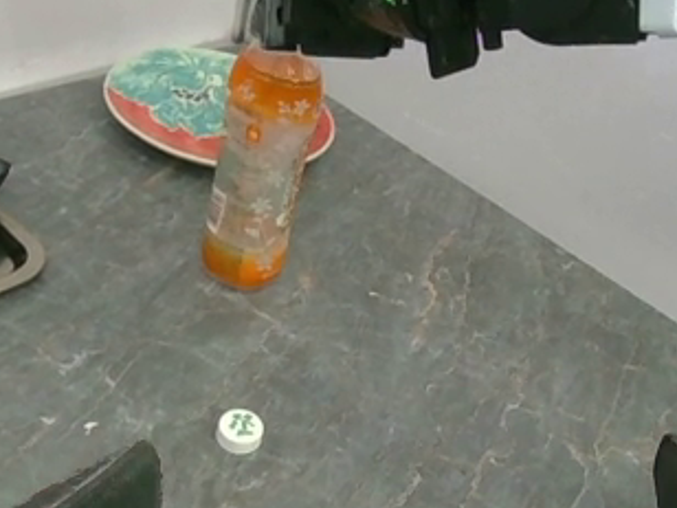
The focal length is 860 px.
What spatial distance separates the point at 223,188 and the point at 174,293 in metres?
0.092

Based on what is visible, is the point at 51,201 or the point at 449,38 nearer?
the point at 449,38

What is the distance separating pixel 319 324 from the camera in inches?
26.84

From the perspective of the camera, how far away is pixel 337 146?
2.977ft

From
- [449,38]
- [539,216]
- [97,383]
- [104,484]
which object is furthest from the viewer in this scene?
[539,216]

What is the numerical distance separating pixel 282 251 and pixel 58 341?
0.576 feet

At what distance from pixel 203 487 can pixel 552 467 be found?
0.257 meters

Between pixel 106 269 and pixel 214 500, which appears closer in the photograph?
pixel 214 500

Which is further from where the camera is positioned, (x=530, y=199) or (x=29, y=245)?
(x=530, y=199)

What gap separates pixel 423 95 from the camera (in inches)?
38.13

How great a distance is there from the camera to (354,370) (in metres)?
0.649

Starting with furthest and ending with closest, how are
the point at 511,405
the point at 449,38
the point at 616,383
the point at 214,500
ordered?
the point at 616,383
the point at 511,405
the point at 214,500
the point at 449,38

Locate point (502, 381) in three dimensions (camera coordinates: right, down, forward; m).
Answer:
(0.132, 0.103, 0.679)

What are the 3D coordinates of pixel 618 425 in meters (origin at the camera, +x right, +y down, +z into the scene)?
(0.227, 0.138, 0.670)

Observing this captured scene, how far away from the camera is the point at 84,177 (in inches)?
29.99

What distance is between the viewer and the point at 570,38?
40.1cm

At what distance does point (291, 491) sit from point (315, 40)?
27.7 cm

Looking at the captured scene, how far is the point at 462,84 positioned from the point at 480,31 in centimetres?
51.8

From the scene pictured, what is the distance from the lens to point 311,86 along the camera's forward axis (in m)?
0.589

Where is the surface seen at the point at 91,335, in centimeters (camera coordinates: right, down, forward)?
(-17.2, 5.8, 61.6)

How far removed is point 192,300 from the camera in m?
0.670

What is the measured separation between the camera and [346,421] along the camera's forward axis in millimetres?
606

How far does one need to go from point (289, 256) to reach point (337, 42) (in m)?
0.258
